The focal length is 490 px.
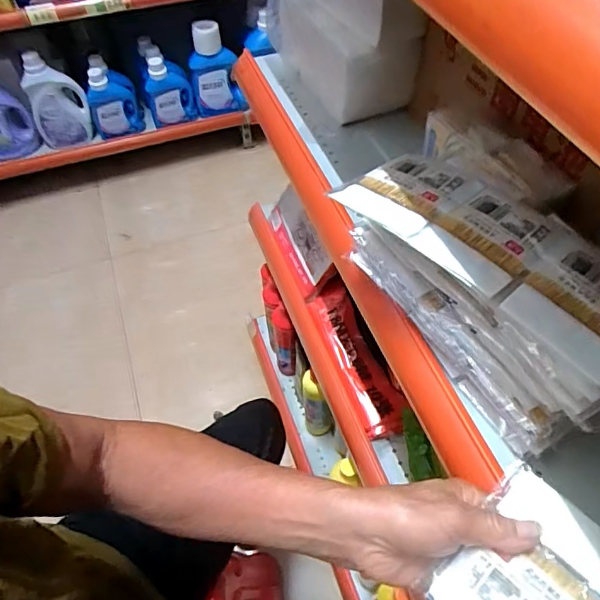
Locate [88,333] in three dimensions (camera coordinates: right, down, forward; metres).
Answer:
(-0.627, 0.098, 1.469)

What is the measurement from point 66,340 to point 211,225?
55.6cm

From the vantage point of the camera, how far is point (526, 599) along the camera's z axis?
11.30 inches

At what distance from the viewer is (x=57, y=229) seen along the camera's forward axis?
5.098 ft

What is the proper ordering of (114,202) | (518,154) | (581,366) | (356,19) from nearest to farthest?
(581,366) < (518,154) < (356,19) < (114,202)

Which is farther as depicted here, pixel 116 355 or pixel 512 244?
pixel 116 355

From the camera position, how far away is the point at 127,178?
64.91 inches

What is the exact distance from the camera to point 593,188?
1.308 feet

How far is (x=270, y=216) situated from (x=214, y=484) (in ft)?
2.099

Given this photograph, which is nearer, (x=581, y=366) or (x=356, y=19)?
(x=581, y=366)

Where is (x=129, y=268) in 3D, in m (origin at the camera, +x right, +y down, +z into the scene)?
(-0.520, -0.095, 1.511)

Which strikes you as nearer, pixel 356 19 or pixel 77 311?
pixel 356 19

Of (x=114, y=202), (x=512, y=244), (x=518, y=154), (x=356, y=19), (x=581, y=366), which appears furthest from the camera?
(x=114, y=202)

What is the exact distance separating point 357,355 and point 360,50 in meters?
0.385

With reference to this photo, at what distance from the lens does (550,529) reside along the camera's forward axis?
306 mm

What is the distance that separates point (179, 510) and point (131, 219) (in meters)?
1.383

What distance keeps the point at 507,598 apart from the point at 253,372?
110.1 cm

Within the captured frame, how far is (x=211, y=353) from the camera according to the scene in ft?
4.613

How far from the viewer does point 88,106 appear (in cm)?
149.8

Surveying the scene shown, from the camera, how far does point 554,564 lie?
29.6cm

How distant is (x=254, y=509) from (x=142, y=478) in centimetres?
8.0

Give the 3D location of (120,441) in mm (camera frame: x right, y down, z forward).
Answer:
(-127, 101, 352)

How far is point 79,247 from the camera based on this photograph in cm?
152.7
